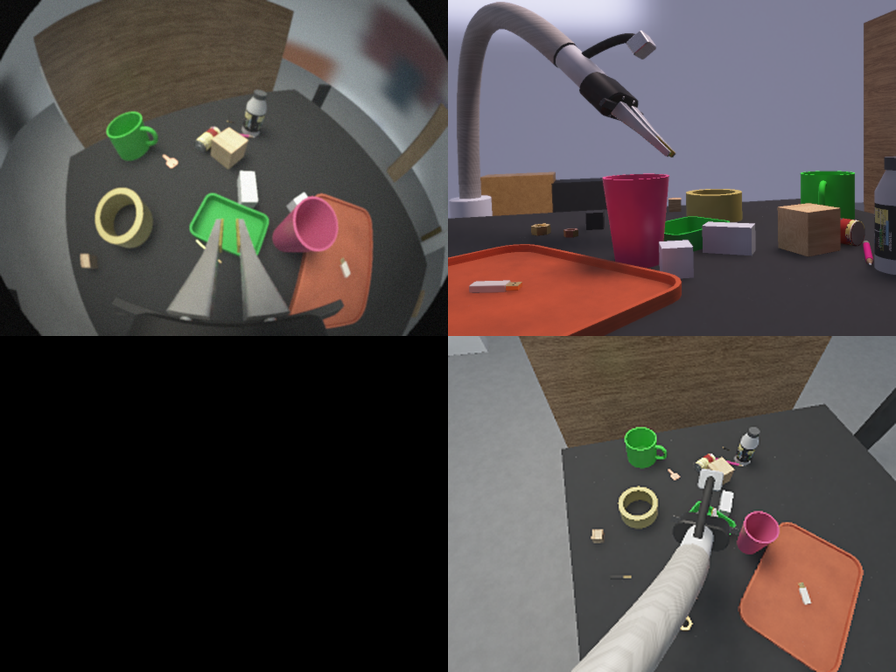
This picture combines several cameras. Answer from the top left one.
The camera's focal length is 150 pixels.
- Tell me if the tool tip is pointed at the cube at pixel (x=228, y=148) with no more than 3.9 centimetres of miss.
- No.
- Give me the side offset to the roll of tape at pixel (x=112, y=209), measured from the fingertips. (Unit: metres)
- Left by 0.220 metres.
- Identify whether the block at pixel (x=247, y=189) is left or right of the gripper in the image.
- Right.
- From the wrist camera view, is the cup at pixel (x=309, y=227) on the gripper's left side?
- No.
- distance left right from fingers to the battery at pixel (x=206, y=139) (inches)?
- Left by 2.1 inches.
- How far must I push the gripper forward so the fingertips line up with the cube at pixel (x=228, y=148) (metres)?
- Approx. 0.165 metres.
